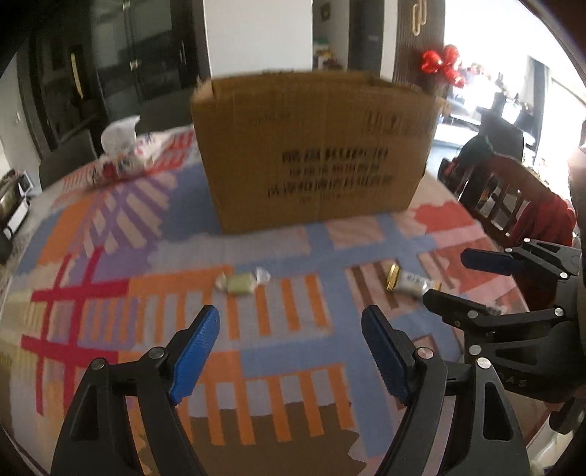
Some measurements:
<question>What is the distance between the camera and the green candy at (243, 283)?</question>
<answer>196 mm</answer>
<question>closer one? pixel (137, 268) / pixel (483, 265)</question>
<answer>Pixel (483, 265)</answer>
<question>So how far away from us is pixel (288, 212) in this picture?</question>
<answer>232 mm</answer>
<question>Need the farther of pixel (243, 184) and pixel (249, 255) from the camera.</question>
<answer>Pixel (249, 255)</answer>
